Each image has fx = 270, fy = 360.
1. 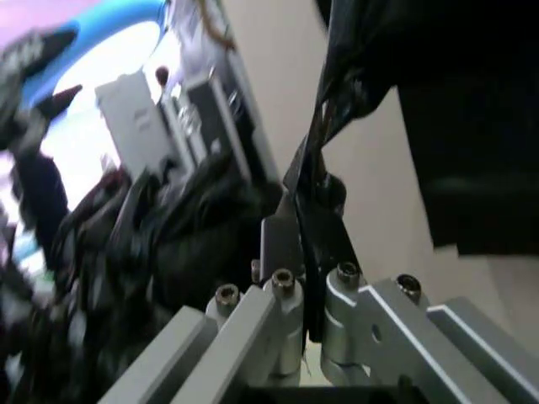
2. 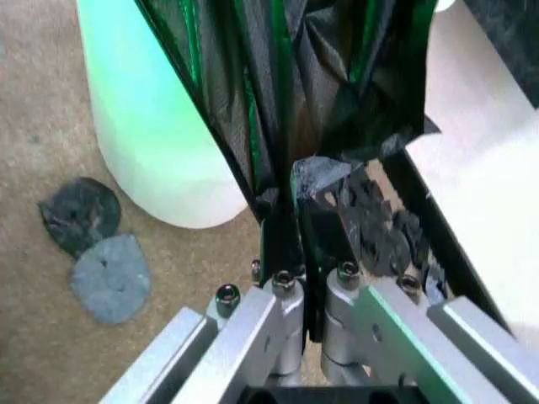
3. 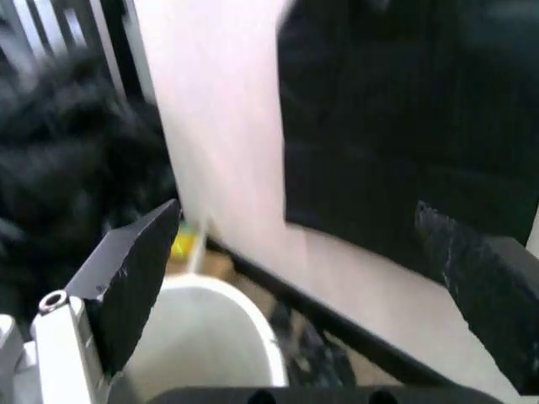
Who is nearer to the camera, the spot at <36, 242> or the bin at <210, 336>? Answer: the bin at <210, 336>
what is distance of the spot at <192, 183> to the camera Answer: 29.9 inches
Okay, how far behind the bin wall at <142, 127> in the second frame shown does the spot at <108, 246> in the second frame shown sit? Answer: 3.0 inches
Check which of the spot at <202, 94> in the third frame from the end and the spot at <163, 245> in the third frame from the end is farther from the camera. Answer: the spot at <202, 94> in the third frame from the end
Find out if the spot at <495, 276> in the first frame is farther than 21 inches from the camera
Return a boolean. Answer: false
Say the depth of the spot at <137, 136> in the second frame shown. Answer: 7.7 inches
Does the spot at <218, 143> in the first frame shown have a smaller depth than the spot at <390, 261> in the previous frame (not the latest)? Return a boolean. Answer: false
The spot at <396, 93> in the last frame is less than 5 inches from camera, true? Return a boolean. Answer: false
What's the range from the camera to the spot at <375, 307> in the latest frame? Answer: 18.8 inches
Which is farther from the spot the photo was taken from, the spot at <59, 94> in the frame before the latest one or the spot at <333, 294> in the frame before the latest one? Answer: the spot at <59, 94> in the frame before the latest one
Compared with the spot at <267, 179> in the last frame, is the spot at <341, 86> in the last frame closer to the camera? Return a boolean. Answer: true
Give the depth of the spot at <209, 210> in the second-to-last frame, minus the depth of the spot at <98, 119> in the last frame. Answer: -16.6 inches
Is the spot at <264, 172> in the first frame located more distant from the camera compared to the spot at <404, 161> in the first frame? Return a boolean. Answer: true
